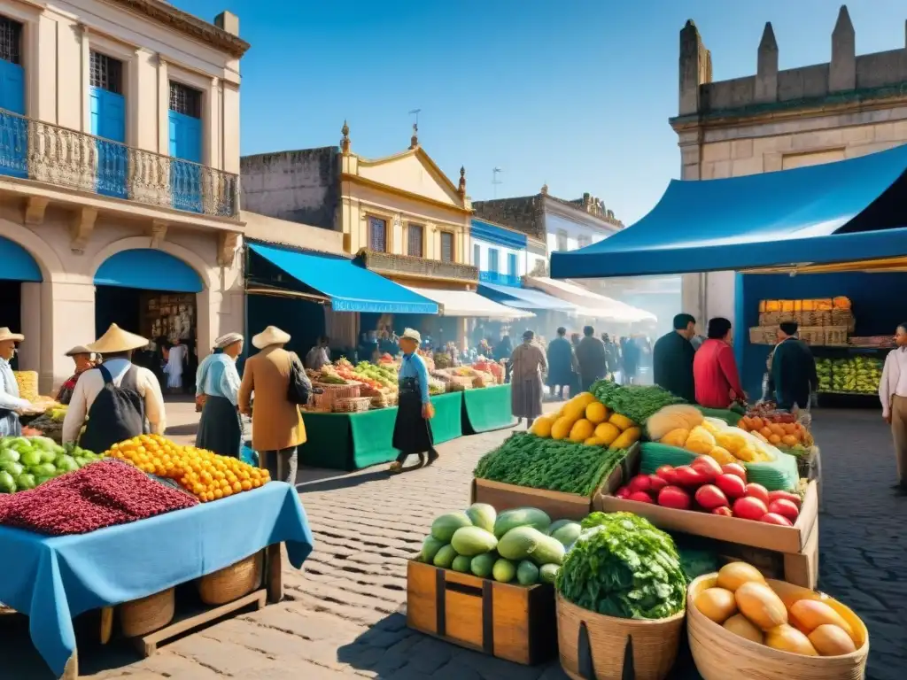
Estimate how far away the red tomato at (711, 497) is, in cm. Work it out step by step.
Opposite edges: (694, 499), (728, 499)
Real size ~ 19.1 cm
Size in the image = 728 - 694 = 34 px
Focal length ~ 640 px
Distance = focal length * real size / size in the image = 640 * 19.1 / 34 = 359.5 cm
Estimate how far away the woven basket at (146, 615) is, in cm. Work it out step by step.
Opposite edges: (120, 624), (174, 606)
Real size ~ 30.6 cm
Size in the image = sqrt((174 - 120)**2 + (624 - 606)**2) = 57 px
Distance = focal length * real size / size in the image = 640 * 30.6 / 57 = 343.6 cm
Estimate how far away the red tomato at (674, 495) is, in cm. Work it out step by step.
Opposite edges: (657, 495), (690, 502)
Real size ~ 19.8 cm
Size in the image = sqrt((690 - 657)**2 + (502 - 495)**2) = 34 px
Distance = focal length * real size / size in the image = 640 * 19.8 / 34 = 372.7 cm
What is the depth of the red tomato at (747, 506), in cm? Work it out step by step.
Opposite edges: (732, 505), (767, 511)
Real size ~ 19.8 cm
Size in the image = sqrt((767 - 732)**2 + (511 - 505)**2) = 36 px
Distance = focal length * real size / size in the image = 640 * 19.8 / 36 = 352.0 cm
